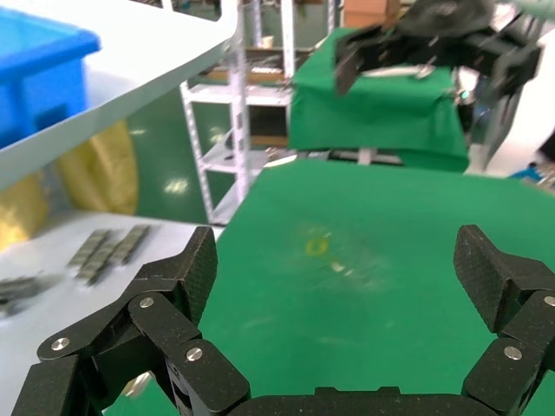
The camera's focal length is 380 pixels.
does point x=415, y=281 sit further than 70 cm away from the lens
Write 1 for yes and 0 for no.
0
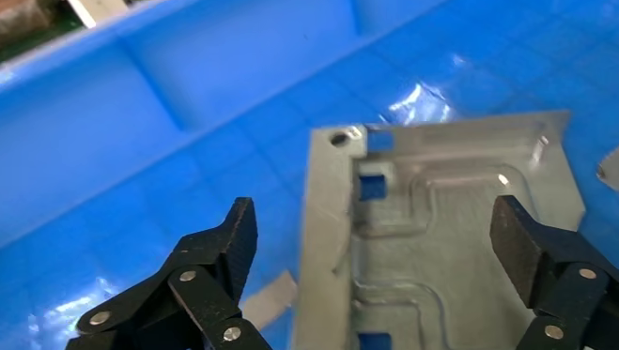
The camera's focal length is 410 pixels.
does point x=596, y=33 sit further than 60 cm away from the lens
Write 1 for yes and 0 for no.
0
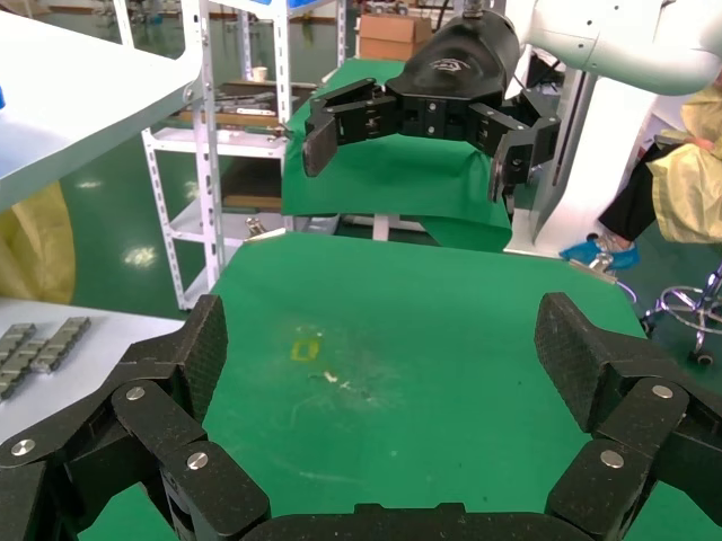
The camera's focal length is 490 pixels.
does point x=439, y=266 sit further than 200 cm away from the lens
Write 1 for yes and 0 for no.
0
